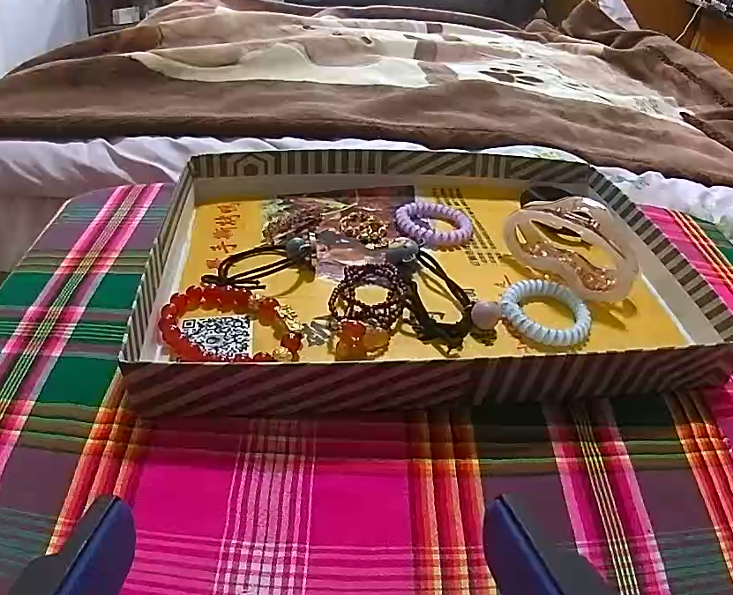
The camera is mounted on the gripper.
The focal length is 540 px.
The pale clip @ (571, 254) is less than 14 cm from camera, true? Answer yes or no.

No.

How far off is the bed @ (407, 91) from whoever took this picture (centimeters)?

About 82.5 cm.

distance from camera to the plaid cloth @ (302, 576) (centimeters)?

About 17.3 cm.

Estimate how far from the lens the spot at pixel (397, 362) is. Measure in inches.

About 8.5 in.

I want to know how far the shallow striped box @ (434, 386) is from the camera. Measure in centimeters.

About 22.9 cm.

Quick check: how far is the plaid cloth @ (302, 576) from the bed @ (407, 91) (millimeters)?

About 786 mm.

